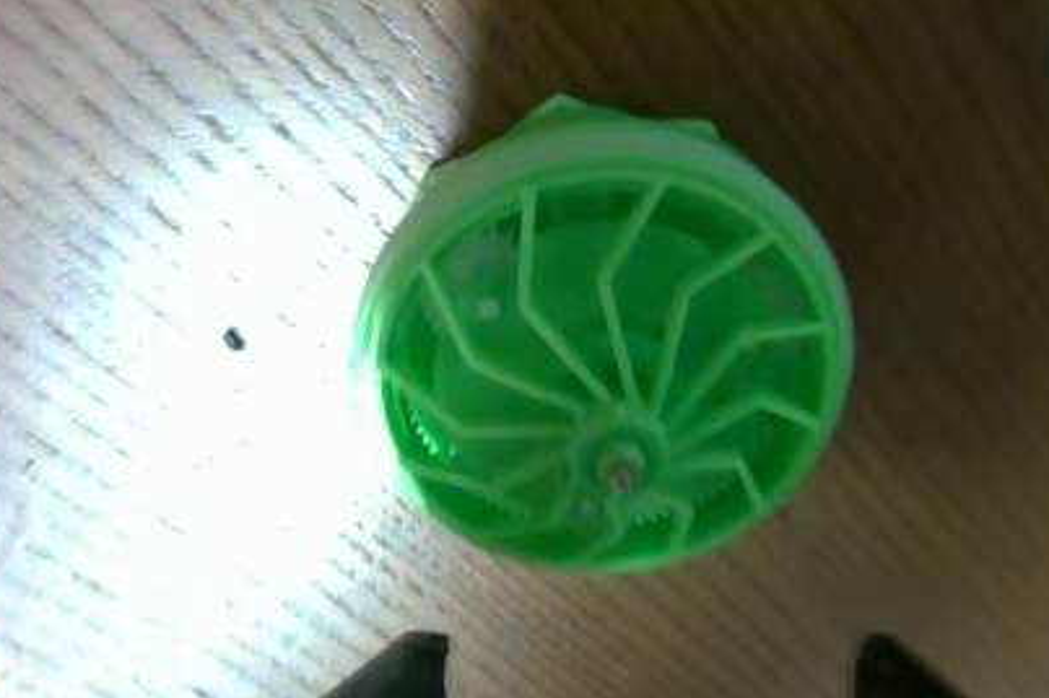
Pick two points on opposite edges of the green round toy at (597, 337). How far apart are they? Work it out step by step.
Actual span ≈ 5.0 cm
Endpoints: (486, 148), (720, 544)
Span in the image = √((720 − 486)² + (544 − 148)²) = 460 px
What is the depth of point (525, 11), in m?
0.091
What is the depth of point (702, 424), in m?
0.087
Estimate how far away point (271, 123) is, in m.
0.094
